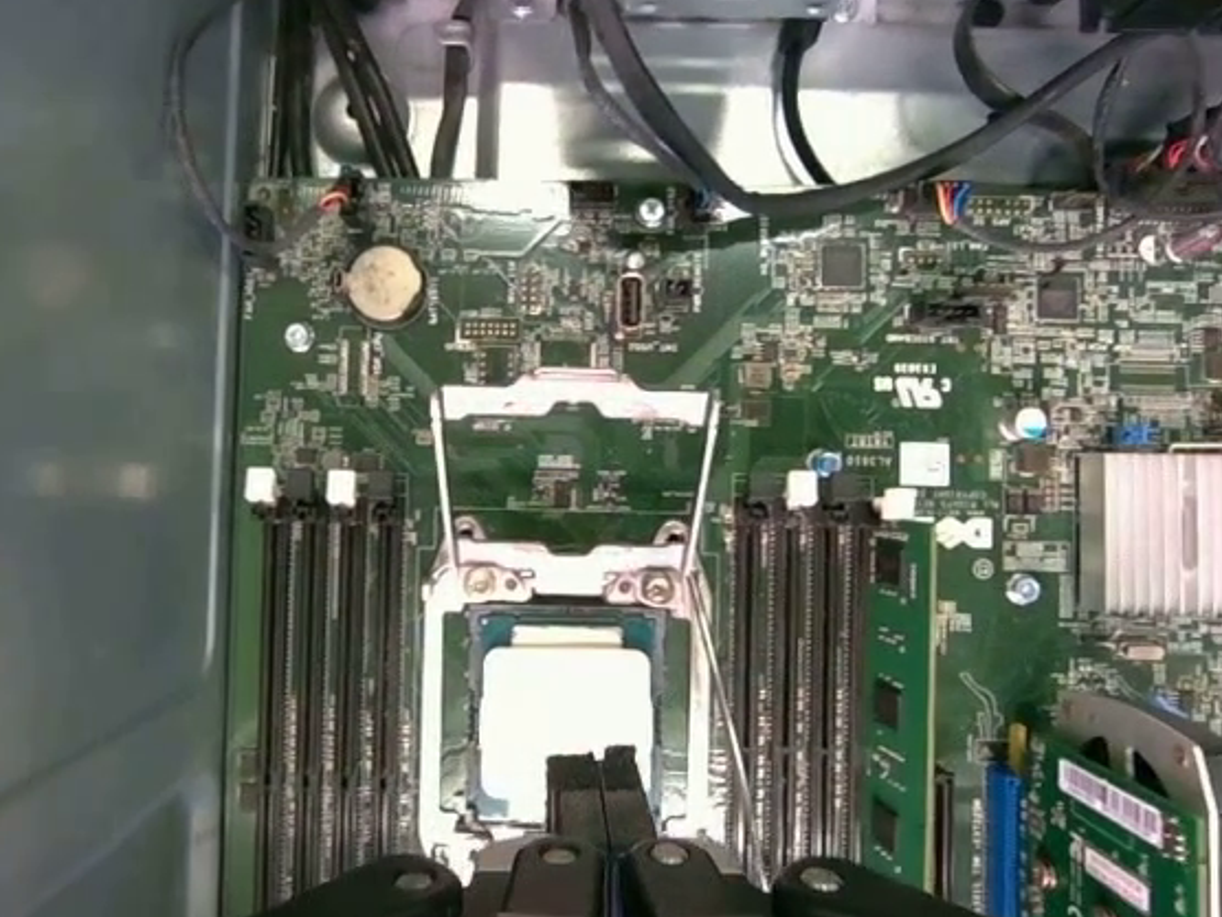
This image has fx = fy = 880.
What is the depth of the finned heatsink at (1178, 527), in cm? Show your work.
Actual size ~ 4.1 cm
Edges: (1178, 456), (1178, 614)
Size in pixels = 614 - 456 = 158 px
Depth = focal length * actual size / size in pixels = 880 * 4.1 / 158 = 22.8 cm
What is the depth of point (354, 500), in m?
0.22
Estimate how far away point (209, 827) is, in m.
0.23
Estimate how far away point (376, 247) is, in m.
0.23
